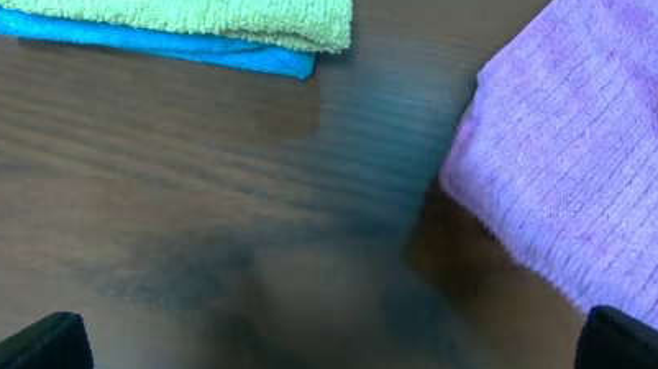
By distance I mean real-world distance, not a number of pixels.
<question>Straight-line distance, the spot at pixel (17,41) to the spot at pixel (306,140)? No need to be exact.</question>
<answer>5 in.</answer>
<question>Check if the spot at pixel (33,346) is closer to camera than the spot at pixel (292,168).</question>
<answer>Yep.</answer>
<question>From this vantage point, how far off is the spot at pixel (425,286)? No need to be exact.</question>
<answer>8 in.</answer>
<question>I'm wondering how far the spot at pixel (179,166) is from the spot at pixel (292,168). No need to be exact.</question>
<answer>2 in.</answer>
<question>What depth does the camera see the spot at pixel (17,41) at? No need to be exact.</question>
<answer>9 in.</answer>
